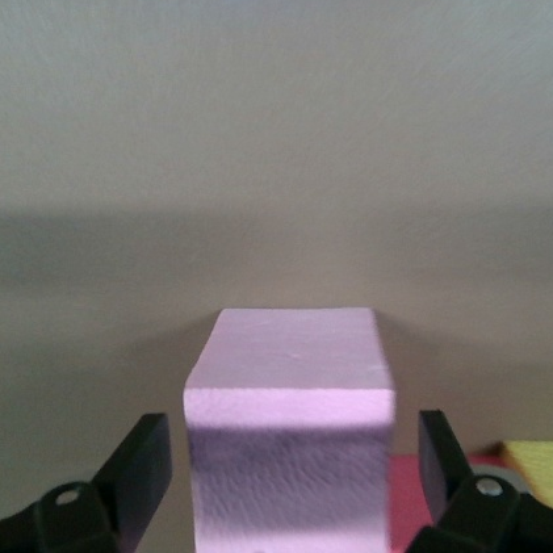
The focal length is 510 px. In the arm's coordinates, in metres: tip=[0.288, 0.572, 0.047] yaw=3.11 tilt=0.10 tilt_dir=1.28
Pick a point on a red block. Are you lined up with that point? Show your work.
Red block: pixel (403, 485)
Where the gripper would land: (295, 424)
Gap right in the image ≈ 0.040 m
Gap up in the image ≈ -0.046 m
Image right, in the arm's axes = (cos(yaw), sin(yaw)) = (cos(3.11), sin(3.11)) = (-1.000, 0.032)
Image up, in the arm's axes = (-sin(yaw), cos(yaw)) = (-0.032, -1.000)
Move = gap right * image right + gap up * image up = 0.040 * (-1.000, 0.032) + (-0.046) * (-0.032, -1.000) = (-0.039, 0.047) m
New position = tip + move = (0.288, 0.572) + (-0.039, 0.047) = (0.249, 0.619) m
Distance to move = sqrt((-0.039)^2 + 0.047^2) = 0.061 m
Lined up (within 0.02 m)? 0.061 >= 0.02, so no
